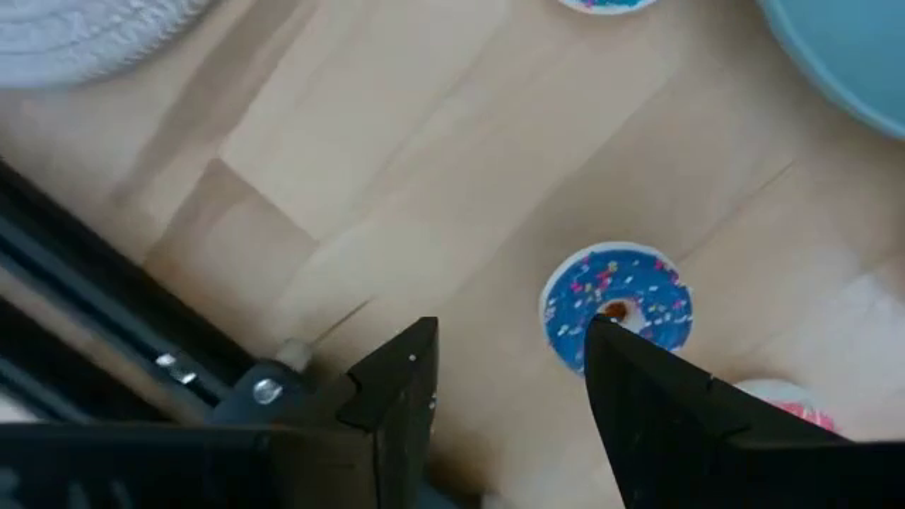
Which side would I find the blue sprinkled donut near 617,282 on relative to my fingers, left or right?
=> Right.
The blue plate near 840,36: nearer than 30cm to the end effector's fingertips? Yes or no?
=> Yes.
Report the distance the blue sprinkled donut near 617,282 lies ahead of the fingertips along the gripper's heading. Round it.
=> 4cm.
